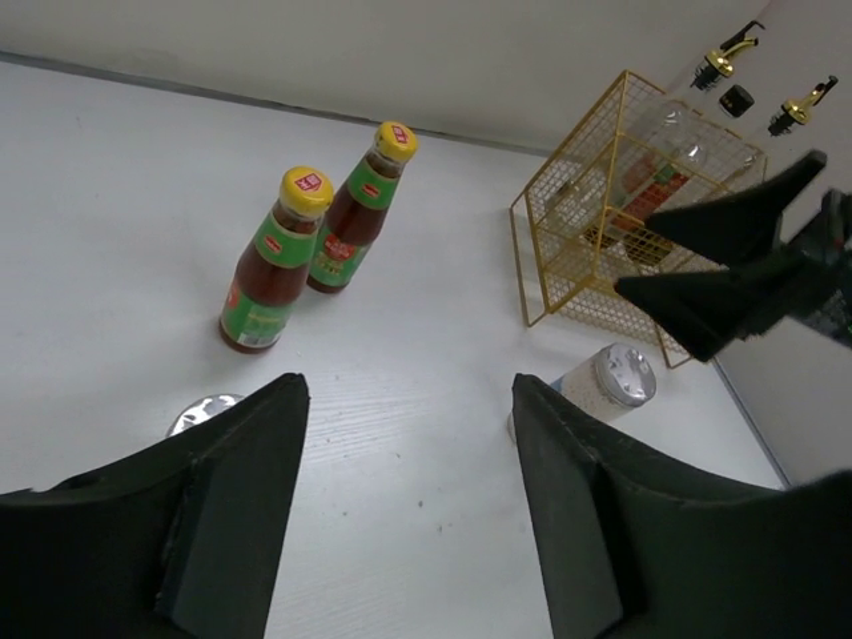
Input: Would the gripper still be short of the bottle seen at [356, 213] after advancing 45 cm in the direction it points?
Output: No
Input: How far laterally do the gripper fingers have to travel to be aligned with the bottle seen at [356, 213]? I need it in cm. Roughly is fine.
Output: Approximately 6 cm to the left.
